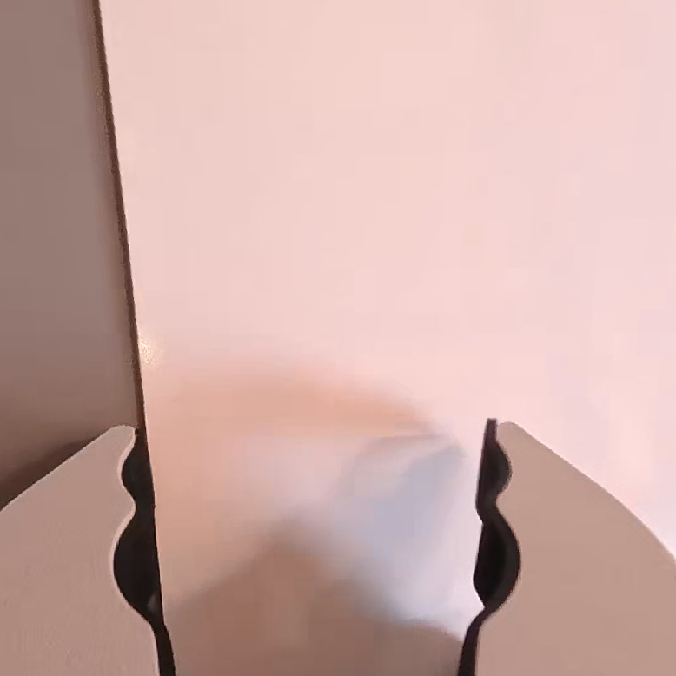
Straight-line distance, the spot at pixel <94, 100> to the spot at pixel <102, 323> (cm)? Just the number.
5.1
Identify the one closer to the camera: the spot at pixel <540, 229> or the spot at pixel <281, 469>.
spot at pixel <281, 469>
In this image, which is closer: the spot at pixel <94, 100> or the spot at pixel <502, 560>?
spot at pixel <502, 560>
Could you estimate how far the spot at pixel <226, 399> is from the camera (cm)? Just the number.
14.9
